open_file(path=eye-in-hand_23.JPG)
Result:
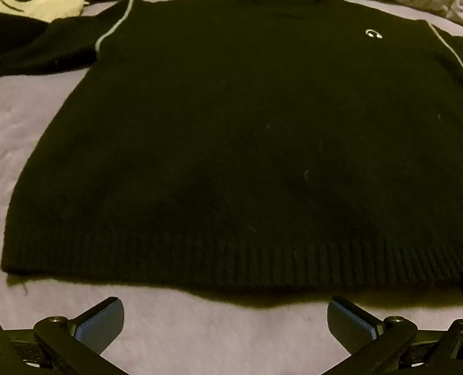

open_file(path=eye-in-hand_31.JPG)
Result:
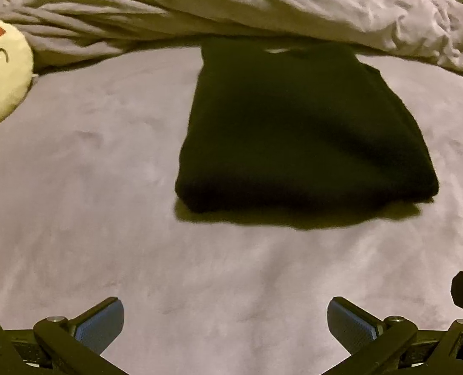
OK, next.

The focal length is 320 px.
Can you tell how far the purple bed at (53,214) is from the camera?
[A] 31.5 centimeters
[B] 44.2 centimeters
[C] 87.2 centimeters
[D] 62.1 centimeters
[A]
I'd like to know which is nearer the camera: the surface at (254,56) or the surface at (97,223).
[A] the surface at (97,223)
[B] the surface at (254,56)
[A]
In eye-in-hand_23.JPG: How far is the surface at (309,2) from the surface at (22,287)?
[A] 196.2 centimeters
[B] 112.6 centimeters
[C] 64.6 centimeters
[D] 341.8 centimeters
[C]
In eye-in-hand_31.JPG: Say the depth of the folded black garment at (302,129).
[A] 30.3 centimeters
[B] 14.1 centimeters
[A]
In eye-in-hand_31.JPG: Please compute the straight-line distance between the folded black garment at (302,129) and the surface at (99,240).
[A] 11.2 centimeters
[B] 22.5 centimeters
[B]
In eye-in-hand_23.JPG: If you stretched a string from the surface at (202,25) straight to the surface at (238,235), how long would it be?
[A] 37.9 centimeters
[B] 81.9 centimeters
[A]
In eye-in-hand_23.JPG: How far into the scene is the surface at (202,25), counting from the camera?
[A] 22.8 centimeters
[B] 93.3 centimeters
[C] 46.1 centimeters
[C]
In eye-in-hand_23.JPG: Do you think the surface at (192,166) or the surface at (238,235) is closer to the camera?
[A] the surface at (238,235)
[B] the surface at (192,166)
[A]
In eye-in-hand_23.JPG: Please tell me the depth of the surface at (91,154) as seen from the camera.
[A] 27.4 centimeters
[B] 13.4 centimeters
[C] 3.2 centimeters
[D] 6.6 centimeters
[A]
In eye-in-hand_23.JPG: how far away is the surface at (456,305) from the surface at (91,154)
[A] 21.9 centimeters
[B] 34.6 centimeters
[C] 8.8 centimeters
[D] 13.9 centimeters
[B]
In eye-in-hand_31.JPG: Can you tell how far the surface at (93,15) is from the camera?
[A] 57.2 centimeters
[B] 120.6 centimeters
[A]
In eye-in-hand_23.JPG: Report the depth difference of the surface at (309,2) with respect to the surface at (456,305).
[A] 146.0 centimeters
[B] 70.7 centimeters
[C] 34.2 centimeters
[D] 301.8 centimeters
[C]
